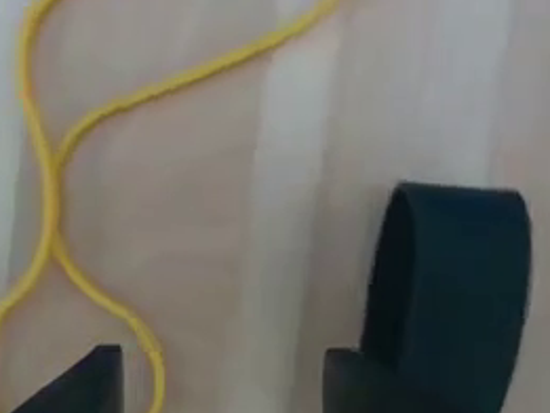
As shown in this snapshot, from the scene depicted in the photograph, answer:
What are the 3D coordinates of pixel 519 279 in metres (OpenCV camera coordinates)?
(0.041, 0.013, 0.125)

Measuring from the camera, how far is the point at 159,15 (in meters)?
0.13

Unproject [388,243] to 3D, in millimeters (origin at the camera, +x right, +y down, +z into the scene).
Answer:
(20, 7, 132)

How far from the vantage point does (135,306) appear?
0.432ft

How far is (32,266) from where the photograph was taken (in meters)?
0.13

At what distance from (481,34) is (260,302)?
0.07 meters

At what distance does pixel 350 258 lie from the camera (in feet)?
0.45

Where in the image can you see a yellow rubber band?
[51, 197]

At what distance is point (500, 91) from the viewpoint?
0.14m

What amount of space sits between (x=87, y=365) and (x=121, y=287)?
0.124ft

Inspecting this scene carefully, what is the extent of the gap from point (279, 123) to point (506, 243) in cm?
4.6

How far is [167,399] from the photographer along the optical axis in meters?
0.13

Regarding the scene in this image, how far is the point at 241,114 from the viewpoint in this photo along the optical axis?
0.14 m

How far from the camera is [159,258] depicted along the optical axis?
0.13 meters

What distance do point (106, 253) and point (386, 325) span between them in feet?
0.18
